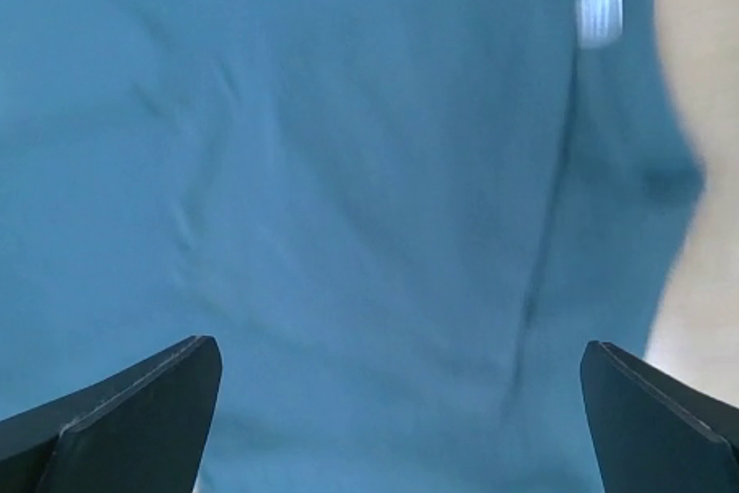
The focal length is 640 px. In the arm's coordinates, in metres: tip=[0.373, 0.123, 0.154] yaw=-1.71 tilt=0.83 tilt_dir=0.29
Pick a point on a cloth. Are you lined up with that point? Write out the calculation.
Cloth: at (305, 127)
Going straight down, the gripper lands at: (539, 278)
Error right in the picture ≈ -0.118 m
Error up in the picture ≈ 0.068 m
Picture right, in the arm's axes = (cos(yaw), sin(yaw)) = (cos(-1.71), sin(-1.71)) = (-0.139, -0.990)
Picture up, in the arm's axes = (-sin(yaw), cos(yaw)) = (0.990, -0.139)
Move = error right × picture right + error up × picture up = -0.118 × (-0.139, -0.990) + 0.068 × (0.990, -0.139) = (0.084, 0.107) m
Target = tip + move = (0.373, 0.123) + (0.084, 0.107) = (0.457, 0.230) m
Length of the move = √(0.084² + 0.107²) = 0.136 m
Lined up (within 0.02 m)? 0.136 ≥ 0.02, so no
